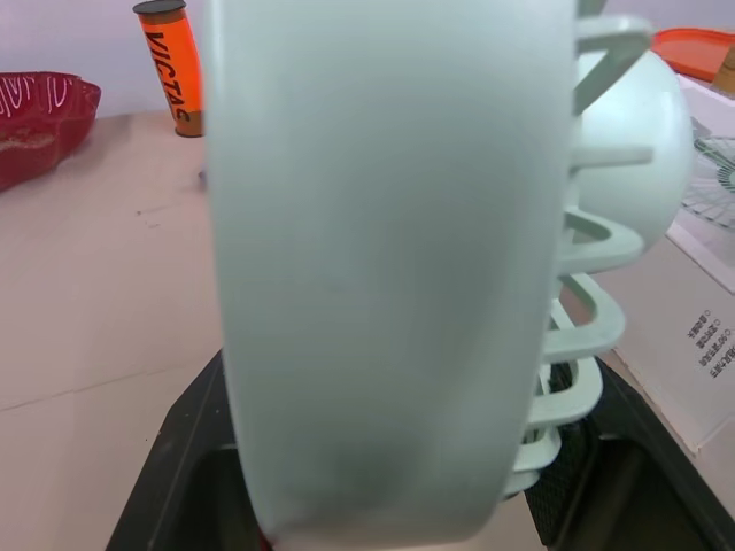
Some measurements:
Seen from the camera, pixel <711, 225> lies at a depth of 21.6 centimetres.
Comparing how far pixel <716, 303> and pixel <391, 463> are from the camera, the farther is pixel <716, 303>.
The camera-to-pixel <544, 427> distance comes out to 6.2 centimetres.
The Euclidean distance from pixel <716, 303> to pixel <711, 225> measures 4.6 centimetres.
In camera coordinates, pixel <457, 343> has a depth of 5.9 centimetres.
